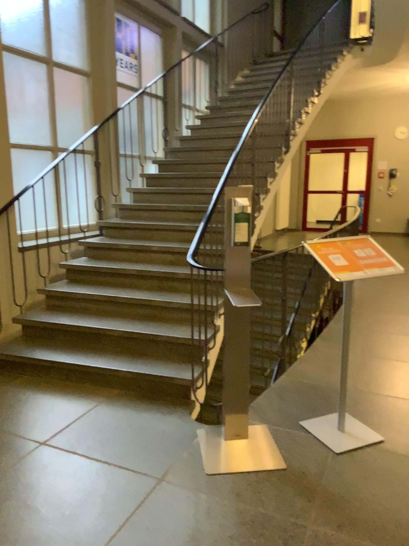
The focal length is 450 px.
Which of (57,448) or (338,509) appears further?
(57,448)

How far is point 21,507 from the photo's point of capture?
1.91 metres

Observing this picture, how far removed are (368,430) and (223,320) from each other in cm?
104

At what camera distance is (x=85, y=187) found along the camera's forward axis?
4422 mm

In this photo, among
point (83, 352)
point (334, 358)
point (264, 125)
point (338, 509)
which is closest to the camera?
point (338, 509)

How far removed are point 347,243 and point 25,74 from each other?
121 inches

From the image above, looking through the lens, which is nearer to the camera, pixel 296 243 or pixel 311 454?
pixel 311 454

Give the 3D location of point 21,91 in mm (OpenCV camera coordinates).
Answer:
(-1552, -1490, 3820)

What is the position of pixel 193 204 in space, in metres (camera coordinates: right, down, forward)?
(-0.10, -0.64, 4.61)

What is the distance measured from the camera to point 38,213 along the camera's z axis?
156 inches

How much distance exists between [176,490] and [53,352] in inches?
64.4

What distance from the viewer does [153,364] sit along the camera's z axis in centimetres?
306

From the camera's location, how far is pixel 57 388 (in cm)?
300

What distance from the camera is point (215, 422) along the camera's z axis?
106 inches

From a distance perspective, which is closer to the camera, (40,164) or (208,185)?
(40,164)

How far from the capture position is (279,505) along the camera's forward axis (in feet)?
6.33

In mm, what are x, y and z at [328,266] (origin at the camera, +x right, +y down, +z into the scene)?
(608, -2, 2193)

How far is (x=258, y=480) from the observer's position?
2096mm

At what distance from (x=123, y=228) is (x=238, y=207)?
258 cm

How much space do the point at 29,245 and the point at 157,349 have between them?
1522 millimetres

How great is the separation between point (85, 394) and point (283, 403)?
128 cm

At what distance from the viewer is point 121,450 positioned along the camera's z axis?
2324 mm

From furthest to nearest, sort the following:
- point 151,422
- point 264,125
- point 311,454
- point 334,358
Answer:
1. point 264,125
2. point 334,358
3. point 151,422
4. point 311,454
